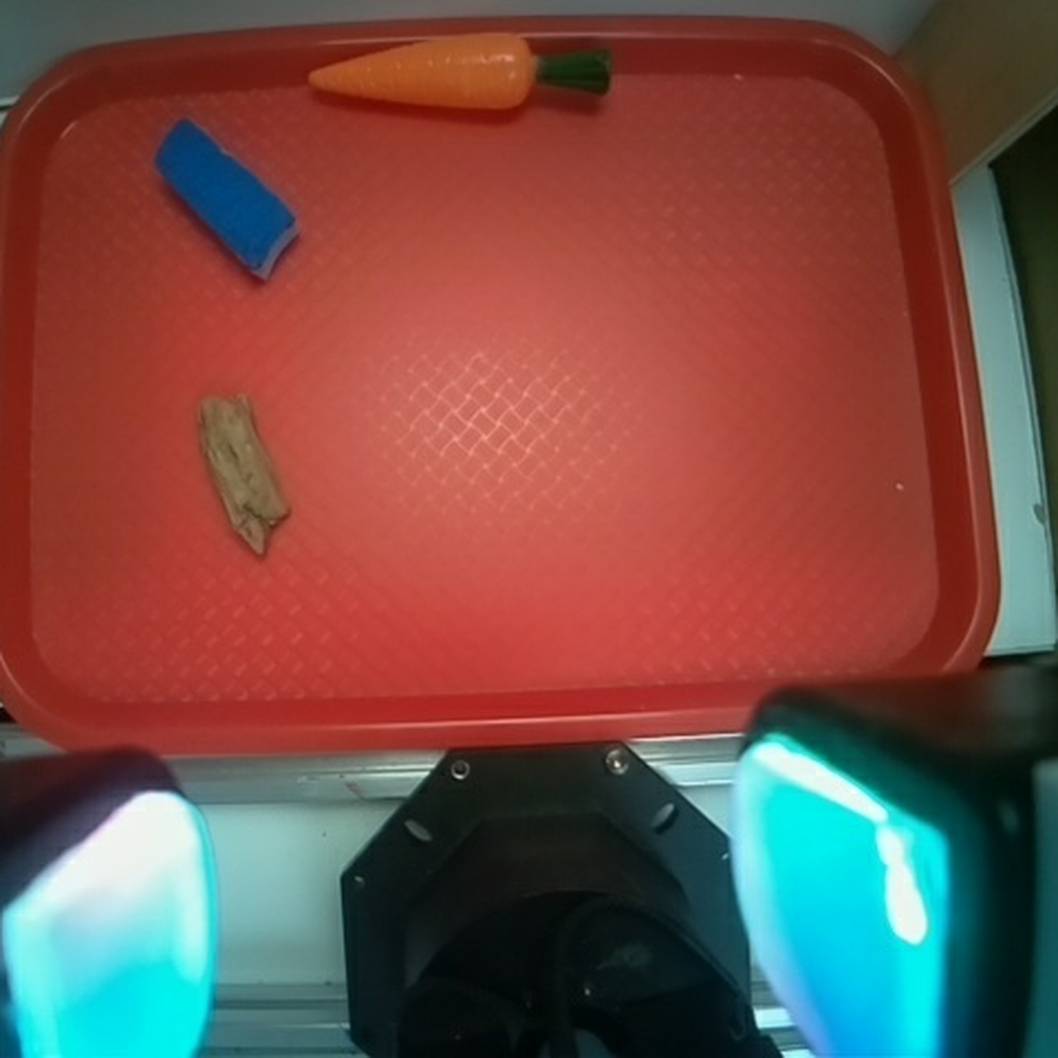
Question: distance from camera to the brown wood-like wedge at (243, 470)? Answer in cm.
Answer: 29.1 cm

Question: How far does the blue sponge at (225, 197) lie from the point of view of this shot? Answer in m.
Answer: 0.294 m

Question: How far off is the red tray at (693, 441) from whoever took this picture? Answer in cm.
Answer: 29.9 cm

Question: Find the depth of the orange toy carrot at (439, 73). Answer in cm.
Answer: 29.5 cm

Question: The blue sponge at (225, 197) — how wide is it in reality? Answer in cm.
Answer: 2.9 cm

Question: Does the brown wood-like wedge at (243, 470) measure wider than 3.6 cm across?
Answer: no

